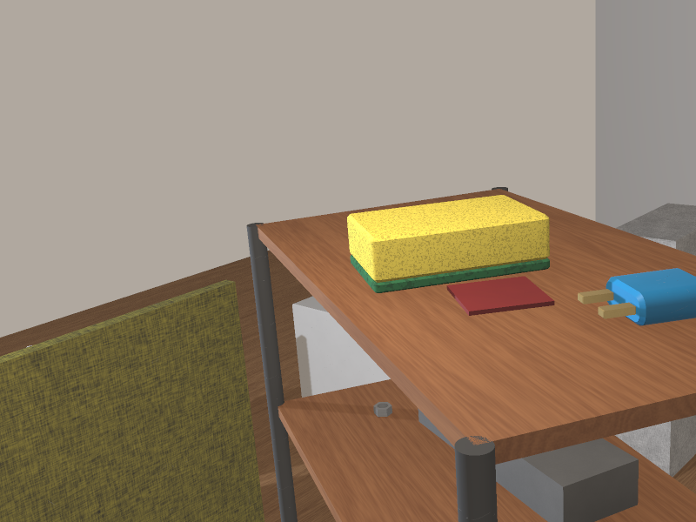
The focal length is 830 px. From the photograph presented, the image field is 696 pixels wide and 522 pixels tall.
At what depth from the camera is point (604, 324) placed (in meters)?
0.40

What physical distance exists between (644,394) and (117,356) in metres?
0.80

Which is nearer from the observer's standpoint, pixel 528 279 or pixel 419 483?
pixel 528 279

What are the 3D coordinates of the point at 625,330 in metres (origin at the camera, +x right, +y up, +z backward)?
(0.130, -0.032, -0.389)

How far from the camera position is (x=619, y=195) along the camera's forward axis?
5719 mm

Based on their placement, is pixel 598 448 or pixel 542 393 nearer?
pixel 542 393

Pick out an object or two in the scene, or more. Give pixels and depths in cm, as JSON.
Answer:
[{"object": "nut", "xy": [383, 409], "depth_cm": 65.9}, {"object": "tile", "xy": [498, 296], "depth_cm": 44.2}]

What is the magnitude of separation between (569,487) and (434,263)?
156mm

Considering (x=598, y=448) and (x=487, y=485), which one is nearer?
(x=487, y=485)

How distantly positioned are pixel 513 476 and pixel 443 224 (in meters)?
0.18

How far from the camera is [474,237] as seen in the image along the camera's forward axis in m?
0.47

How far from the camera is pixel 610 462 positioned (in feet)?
1.67

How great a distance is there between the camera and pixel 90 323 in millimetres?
5077

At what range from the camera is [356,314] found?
1.442ft

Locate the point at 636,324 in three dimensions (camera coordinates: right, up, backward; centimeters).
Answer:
(13.7, -3.0, -39.5)

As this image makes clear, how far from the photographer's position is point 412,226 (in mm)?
479

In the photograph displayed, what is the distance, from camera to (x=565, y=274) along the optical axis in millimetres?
476

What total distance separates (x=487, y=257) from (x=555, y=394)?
156 millimetres
